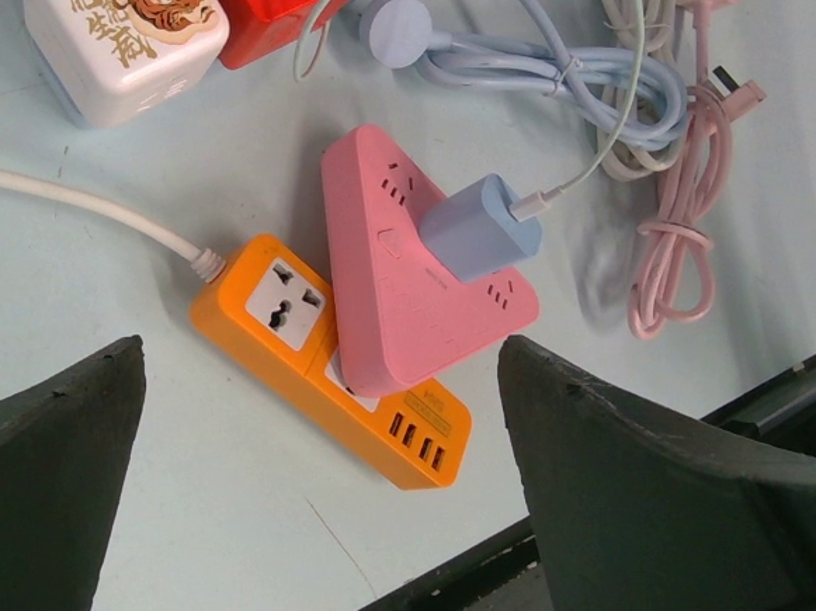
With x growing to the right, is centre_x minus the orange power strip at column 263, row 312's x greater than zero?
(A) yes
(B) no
(A) yes
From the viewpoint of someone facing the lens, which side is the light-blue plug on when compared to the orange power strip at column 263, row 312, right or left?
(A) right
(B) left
(B) left
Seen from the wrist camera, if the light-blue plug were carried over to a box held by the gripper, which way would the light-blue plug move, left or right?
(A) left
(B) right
(A) left
